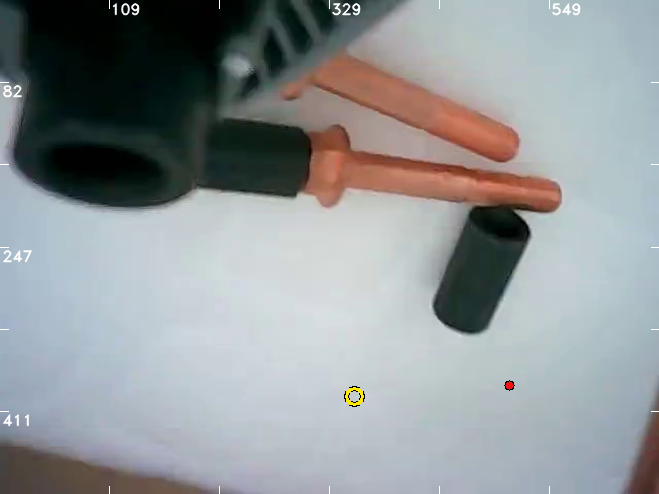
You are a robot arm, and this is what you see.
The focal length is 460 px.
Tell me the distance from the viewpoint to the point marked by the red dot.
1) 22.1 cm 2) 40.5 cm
1
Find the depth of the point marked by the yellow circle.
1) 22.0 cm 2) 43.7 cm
1
